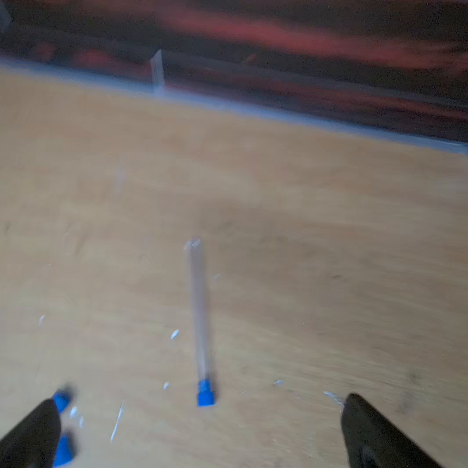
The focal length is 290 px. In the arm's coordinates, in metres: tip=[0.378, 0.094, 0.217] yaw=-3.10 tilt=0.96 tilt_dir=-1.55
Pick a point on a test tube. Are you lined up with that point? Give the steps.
Test tube: pixel (194, 245)
Spot straight below the gripper: (188, 414)
Error right in the picture ≈ 0.003 m
Error up in the picture ≈ 0.161 m
Picture right, in the arm's axes = (cos(yaw), sin(yaw)) = (cos(-3.10), sin(-3.10)) = (-0.999, -0.042)
Picture up, in the arm's axes = (-sin(yaw), cos(yaw)) = (0.042, -0.999)
Move = error right * picture right + error up * picture up = 0.003 * (-0.999, -0.042) + 0.161 * (0.042, -0.999) = (0.004, -0.161) m
Goal = tip + move = (0.378, 0.094) + (0.004, -0.161) = (0.382, -0.067) m
Length of the move = sqrt(0.004^2 + (-0.161)^2) = 0.161 m
Lined up (within 0.02 m)? 0.161 >= 0.02, so no
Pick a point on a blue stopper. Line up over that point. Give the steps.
Blue stopper: pixel (205, 394)
Spot straight below the gripper: (188, 414)
Error right in the picture ≈ 0.015 m
Error up in the picture ≈ 0.015 m
Picture right, in the arm's axes = (cos(yaw), sin(yaw)) = (cos(-3.10), sin(-3.10)) = (-0.999, -0.042)
Picture up, in the arm's axes = (-sin(yaw), cos(yaw)) = (0.042, -0.999)
Move = error right * picture right + error up * picture up = 0.015 * (-0.999, -0.042) + 0.015 * (0.042, -0.999) = (-0.014, -0.016) m
Goal = tip + move = (0.378, 0.094) + (-0.014, -0.016) = (0.364, 0.078) m
Length of the move = sqrt((-0.014)^2 + (-0.016)^2) = 0.021 m
Lined up already (within 0.02 m)? 0.021 >= 0.02, so no
